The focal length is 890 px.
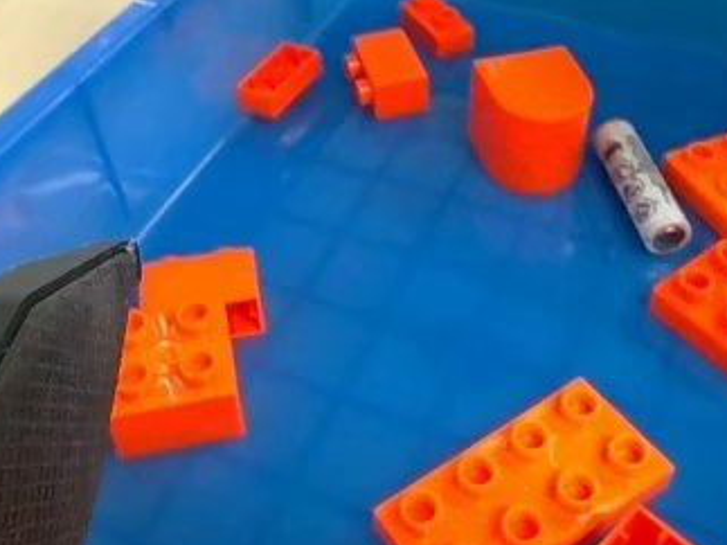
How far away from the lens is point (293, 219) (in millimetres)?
263

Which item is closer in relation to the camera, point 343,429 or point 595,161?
point 343,429

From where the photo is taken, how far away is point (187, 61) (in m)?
0.261

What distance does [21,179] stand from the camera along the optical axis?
0.684 ft

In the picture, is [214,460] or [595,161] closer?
[214,460]

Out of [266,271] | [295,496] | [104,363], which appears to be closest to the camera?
[104,363]

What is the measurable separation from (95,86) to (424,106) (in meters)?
0.113

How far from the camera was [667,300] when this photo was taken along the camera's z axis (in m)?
0.227

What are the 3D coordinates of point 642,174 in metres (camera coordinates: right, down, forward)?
(0.080, -0.028, 0.253)

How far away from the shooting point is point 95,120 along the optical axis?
229mm

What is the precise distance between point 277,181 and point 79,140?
0.068 meters

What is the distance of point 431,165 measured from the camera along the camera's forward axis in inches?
10.91

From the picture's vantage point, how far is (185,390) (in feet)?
0.676

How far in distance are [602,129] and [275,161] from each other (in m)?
0.102

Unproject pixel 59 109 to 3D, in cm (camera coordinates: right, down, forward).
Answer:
(-7.5, -4.0, 21.5)

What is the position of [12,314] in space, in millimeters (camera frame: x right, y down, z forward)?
(-29, 3, 75)

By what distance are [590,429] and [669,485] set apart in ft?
0.070

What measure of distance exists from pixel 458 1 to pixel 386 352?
0.169 metres

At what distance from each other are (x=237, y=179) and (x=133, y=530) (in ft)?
0.377

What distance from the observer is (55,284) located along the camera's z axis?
82 millimetres

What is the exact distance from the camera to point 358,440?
21.4 cm

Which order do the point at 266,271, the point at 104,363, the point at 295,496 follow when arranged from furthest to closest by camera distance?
the point at 266,271, the point at 295,496, the point at 104,363

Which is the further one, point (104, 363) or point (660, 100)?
point (660, 100)
